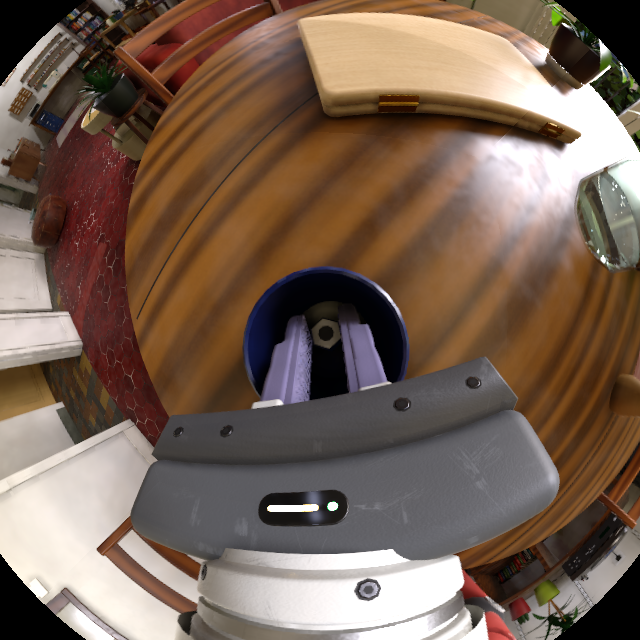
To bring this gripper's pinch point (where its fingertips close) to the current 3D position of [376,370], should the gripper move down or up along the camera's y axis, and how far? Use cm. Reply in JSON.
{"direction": "down", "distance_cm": 1.7}

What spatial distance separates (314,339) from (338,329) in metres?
0.016

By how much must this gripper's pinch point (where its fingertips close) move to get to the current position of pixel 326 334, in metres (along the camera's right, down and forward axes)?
(0.001, 0.007, -0.003)

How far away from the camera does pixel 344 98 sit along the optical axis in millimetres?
134

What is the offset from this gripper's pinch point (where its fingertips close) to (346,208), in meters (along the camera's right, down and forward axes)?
(0.017, -0.085, 0.010)

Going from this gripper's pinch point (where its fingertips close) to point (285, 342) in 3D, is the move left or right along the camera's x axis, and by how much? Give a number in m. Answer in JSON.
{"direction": "left", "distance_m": 0.021}

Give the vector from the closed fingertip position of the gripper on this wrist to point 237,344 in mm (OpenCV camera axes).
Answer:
(-67, 17, 25)

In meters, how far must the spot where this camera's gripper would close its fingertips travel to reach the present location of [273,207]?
0.099

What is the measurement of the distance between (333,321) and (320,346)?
0.058 ft

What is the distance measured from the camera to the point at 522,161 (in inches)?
5.42

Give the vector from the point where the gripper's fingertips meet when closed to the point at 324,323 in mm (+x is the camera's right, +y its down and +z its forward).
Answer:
(0, 0, -1)

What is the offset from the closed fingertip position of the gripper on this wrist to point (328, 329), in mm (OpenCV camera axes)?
(3, 4, -3)

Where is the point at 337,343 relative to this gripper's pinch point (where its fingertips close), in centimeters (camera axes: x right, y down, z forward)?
(0.8, 1.3, -0.4)

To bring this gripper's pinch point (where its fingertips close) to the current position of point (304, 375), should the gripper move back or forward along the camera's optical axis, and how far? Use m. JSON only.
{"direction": "back", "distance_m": 0.040}

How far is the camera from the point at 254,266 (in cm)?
17.3

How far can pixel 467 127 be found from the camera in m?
0.144

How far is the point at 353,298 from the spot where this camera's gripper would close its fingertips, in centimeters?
2.5

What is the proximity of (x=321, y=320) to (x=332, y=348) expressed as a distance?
0.019 m

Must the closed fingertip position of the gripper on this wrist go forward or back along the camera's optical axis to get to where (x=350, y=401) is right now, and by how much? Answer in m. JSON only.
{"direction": "back", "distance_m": 0.091}

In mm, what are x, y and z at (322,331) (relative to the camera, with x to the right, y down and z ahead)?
(2, 7, 150)
